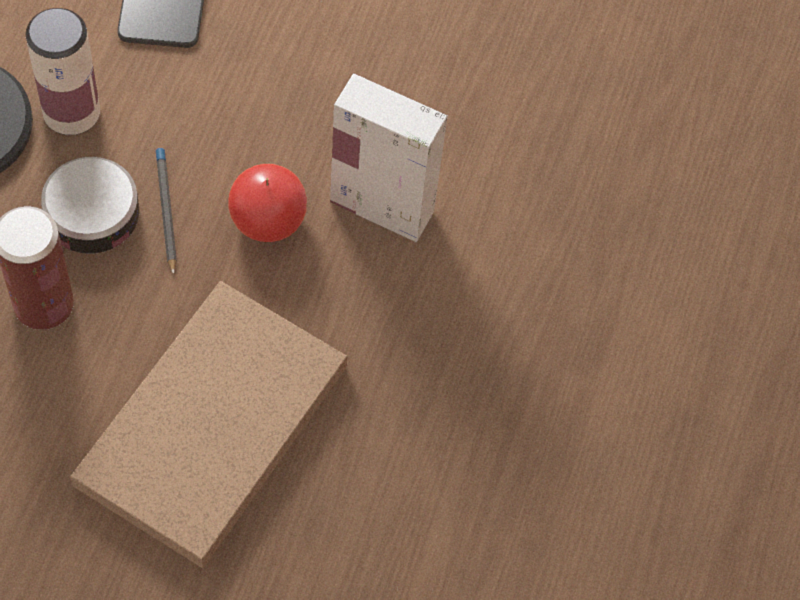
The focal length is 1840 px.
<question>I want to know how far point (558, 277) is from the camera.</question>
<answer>1.67 metres</answer>
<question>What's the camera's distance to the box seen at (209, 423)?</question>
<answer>1.56 metres</answer>
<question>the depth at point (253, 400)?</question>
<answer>1.57 metres</answer>
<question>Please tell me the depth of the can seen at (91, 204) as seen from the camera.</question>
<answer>1.64 metres</answer>
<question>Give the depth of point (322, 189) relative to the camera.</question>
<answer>1.70 metres</answer>
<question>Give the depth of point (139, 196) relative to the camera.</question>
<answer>1.69 metres</answer>
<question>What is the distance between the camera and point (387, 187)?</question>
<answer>1.62 metres</answer>
